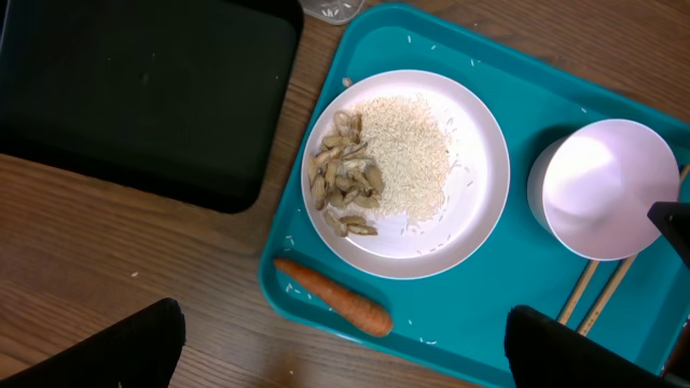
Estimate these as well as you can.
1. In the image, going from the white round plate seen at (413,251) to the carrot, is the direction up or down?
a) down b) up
a
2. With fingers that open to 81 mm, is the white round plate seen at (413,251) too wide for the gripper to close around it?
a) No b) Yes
b
